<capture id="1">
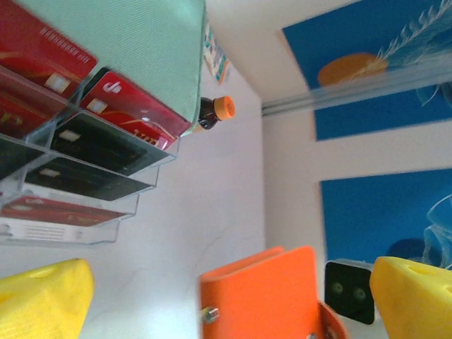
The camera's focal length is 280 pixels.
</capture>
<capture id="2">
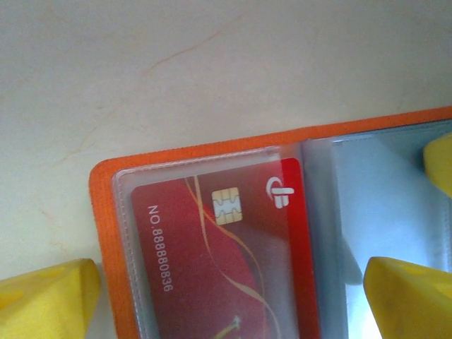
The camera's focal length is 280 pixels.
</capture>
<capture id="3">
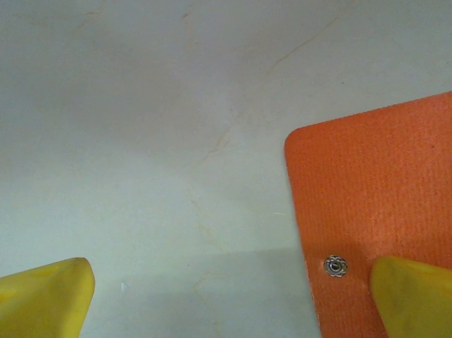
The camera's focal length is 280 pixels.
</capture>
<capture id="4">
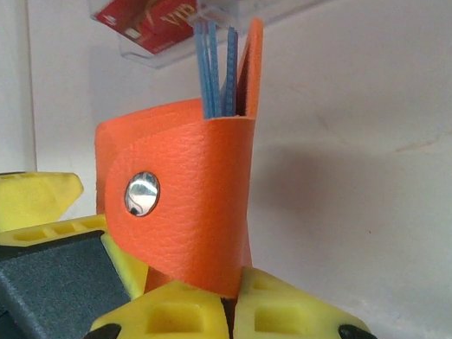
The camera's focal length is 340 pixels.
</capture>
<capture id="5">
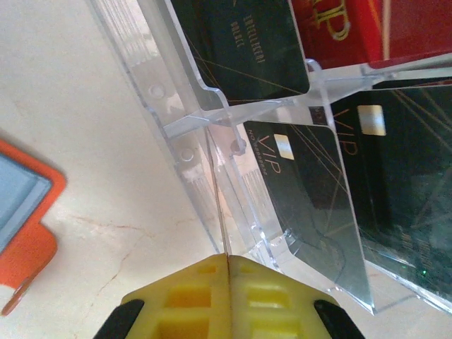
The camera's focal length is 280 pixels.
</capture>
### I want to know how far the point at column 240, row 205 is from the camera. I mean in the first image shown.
Maybe 57.9 cm.

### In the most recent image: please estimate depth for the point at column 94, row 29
Close to 12.4 cm.

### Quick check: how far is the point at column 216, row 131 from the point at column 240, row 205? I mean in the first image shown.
Estimated: 16.2 cm.

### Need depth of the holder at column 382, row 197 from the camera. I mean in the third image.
Close to 9.4 cm.

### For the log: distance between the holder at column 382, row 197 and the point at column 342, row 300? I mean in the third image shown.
Around 4.1 cm.

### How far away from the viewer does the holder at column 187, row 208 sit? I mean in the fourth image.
Roughly 6.7 cm from the viewpoint.

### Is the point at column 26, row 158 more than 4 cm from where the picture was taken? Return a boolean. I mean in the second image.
true

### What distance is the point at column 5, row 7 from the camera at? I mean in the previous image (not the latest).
Maybe 62.3 cm.

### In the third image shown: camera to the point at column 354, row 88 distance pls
Its depth is about 9.5 cm.

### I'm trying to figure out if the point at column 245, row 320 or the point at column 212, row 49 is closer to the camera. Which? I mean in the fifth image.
Should be the point at column 245, row 320.

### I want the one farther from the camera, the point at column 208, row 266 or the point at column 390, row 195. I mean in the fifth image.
The point at column 390, row 195 sits farther back.

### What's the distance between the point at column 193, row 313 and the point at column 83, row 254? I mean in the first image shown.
Somewhere around 20.3 cm.

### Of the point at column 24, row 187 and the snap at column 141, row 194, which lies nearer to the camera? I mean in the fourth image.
The snap at column 141, row 194 sits closer.

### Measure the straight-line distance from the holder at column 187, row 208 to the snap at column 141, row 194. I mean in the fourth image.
Looks like 1.1 cm.

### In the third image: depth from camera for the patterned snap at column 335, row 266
It's 10.1 cm away.

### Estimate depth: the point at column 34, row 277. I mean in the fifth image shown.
The camera is 15.3 cm from the point at column 34, row 277.

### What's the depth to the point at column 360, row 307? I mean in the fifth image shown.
About 23.4 cm from the camera.

